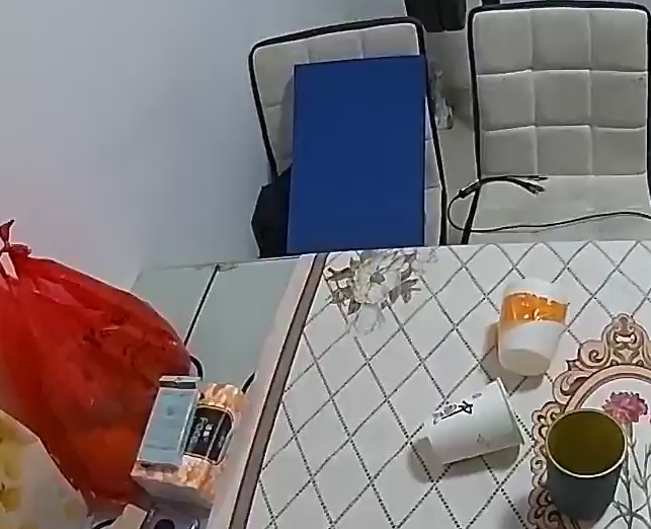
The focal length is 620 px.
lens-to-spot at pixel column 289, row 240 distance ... 136.3 cm
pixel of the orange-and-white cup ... column 530, row 328
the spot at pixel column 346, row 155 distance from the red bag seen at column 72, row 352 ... 81.9 cm
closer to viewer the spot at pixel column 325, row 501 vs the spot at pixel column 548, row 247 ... The spot at pixel column 325, row 501
